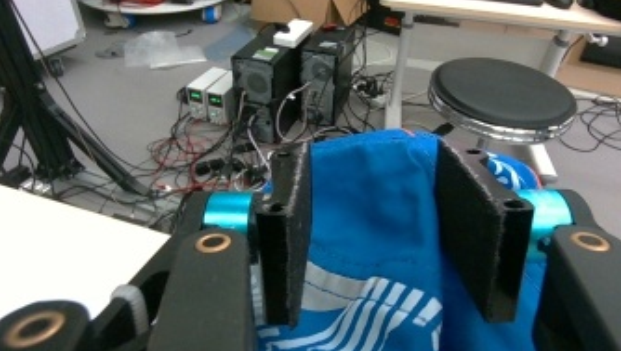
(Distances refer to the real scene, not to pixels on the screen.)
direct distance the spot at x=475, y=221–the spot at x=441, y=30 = 1.65 m
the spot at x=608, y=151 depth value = 1.65 m
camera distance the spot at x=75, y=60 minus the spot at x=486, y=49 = 0.58 m
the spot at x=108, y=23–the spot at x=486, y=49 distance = 2.16 m
